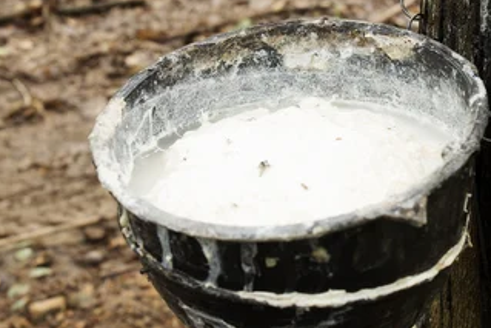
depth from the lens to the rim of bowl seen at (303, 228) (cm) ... 48.3
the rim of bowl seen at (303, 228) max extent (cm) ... 14.1
